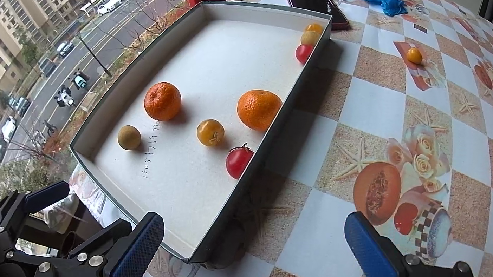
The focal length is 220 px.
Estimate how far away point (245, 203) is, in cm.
16.6
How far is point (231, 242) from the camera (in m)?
0.154
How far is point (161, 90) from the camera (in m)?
0.187
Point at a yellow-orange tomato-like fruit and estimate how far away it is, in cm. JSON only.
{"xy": [210, 132], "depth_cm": 17.4}
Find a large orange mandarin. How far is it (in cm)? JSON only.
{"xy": [163, 100], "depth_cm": 18.7}
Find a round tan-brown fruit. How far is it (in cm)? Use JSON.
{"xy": [129, 137], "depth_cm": 18.9}
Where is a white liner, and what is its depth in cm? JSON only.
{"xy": [224, 59], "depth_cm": 24.5}
